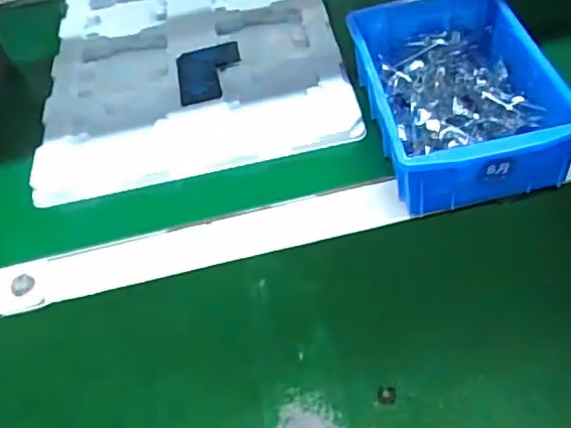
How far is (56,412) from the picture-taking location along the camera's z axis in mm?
384

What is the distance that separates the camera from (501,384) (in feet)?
1.124

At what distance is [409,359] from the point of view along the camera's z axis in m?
0.363

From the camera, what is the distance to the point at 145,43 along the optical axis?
0.624 metres

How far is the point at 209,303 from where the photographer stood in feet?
1.367

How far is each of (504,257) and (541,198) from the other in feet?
0.195

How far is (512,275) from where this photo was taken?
0.386m

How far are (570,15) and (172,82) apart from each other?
1.312 ft

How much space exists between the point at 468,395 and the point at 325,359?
89 millimetres

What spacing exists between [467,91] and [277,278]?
0.676 feet

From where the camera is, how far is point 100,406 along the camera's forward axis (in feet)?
1.247

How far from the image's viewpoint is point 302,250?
42.8cm

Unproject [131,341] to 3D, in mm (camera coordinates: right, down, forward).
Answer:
(-102, 86, 408)

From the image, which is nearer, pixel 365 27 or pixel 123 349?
pixel 123 349

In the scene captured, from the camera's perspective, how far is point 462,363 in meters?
0.356

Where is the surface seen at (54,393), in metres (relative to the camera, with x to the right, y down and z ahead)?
(-0.146, 0.114, 0.393)

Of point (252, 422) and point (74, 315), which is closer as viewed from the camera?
point (252, 422)

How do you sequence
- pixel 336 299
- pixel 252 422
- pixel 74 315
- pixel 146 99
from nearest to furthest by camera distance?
pixel 252 422
pixel 336 299
pixel 74 315
pixel 146 99

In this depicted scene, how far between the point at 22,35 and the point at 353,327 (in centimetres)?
64.3

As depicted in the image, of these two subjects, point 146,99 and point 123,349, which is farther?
point 146,99

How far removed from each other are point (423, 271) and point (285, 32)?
314 millimetres

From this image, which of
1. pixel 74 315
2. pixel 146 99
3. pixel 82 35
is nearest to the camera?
pixel 74 315

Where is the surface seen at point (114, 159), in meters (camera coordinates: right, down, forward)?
(-0.146, -0.047, 0.522)
